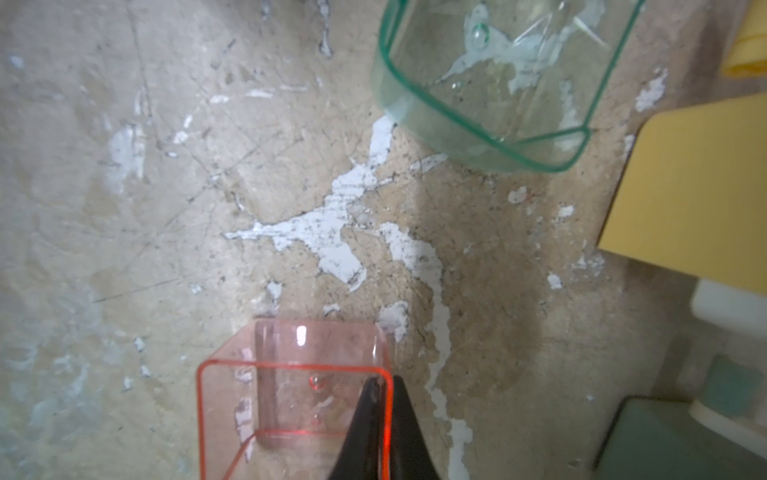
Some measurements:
Could you tell me how far to the left or right the green tray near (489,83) is from the fingers? Right 36 millimeters
In gripper-forward terms, how far away is the green tray from the tips? Approx. 41 millimeters
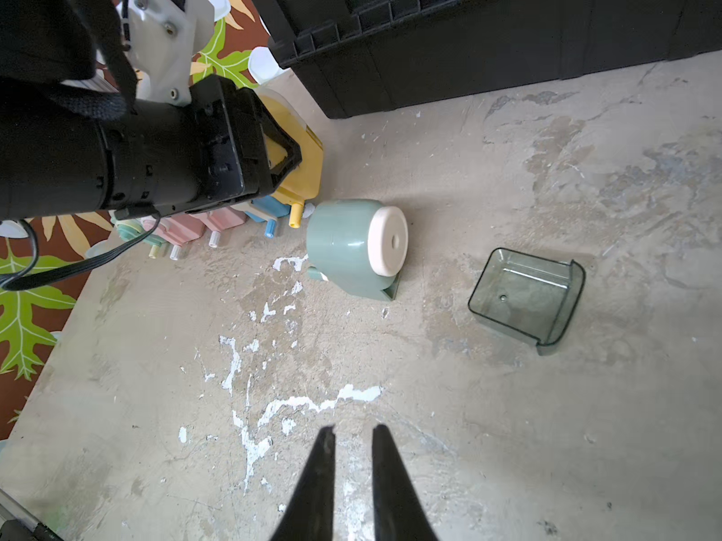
Could you tell me how far to the left or right the tray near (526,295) is from the fingers? Right 128 millimeters
In gripper-forward terms, how far away is the tray from the tips? Approx. 129 millimeters
